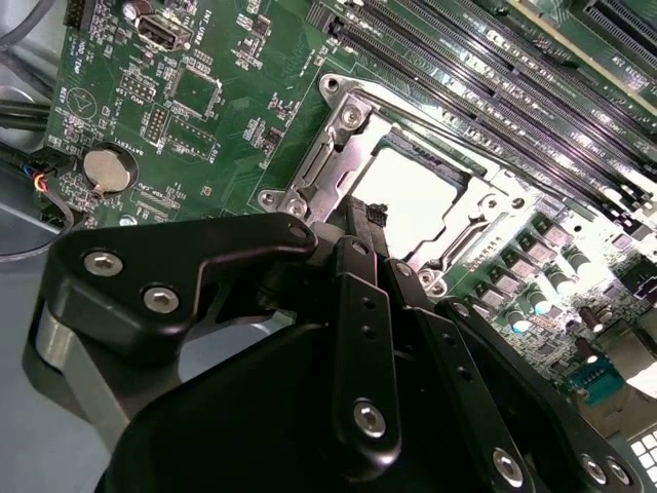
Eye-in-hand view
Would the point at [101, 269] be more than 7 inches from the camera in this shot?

No.

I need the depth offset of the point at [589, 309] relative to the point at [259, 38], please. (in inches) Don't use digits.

Two inches.

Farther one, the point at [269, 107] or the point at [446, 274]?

The point at [446, 274].

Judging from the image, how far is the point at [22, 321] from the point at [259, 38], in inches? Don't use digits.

Five inches.

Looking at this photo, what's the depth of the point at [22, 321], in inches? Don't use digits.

Six inches.

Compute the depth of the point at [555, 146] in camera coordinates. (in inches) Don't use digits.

Six inches.

